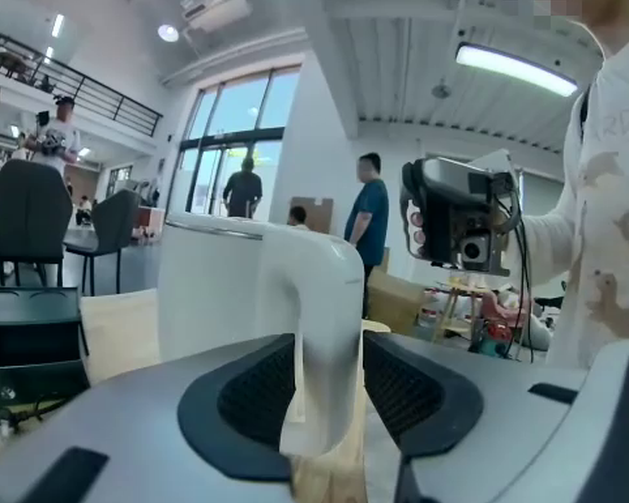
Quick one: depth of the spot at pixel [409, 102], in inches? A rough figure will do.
81
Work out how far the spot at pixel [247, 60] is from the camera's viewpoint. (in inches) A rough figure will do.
131
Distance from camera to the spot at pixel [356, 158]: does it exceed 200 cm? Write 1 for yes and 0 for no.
1
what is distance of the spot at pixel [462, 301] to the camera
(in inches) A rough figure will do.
85
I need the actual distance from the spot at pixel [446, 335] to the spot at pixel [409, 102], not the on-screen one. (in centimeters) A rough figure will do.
310
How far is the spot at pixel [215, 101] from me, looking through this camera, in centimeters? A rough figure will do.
412
